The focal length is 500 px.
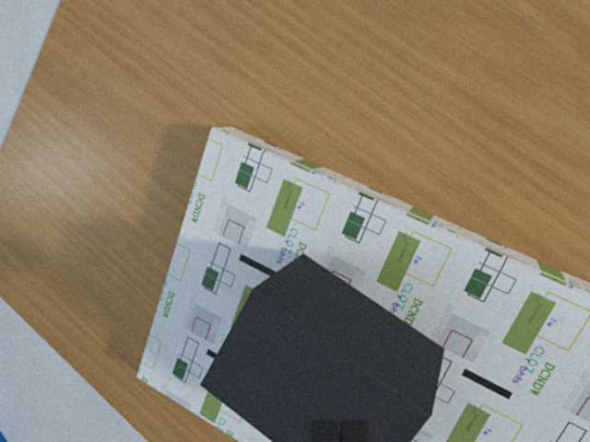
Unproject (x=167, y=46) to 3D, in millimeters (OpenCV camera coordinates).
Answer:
(-64, -87, 249)

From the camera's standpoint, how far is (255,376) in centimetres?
17.9

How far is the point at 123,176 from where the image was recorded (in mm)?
273

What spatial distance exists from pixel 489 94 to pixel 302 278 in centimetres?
10.6

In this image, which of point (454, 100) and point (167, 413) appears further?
point (167, 413)

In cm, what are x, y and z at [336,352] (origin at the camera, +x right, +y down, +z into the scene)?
(1.4, 4.4, 16.6)

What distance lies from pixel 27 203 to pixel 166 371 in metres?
0.14

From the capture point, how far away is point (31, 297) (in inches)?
12.40

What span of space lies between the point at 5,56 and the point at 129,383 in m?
0.20

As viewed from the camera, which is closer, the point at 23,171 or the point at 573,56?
the point at 573,56

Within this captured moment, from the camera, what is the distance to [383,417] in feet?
0.54

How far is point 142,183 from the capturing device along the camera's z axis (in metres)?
0.27

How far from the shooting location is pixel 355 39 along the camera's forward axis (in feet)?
0.71

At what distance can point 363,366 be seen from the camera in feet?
0.54

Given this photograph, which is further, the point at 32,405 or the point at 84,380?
the point at 32,405

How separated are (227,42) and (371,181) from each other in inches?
3.77

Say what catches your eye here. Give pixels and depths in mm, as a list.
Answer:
- book [395, 261]: 207 mm
- box [324, 359]: 168 mm

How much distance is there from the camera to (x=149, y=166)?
0.870ft
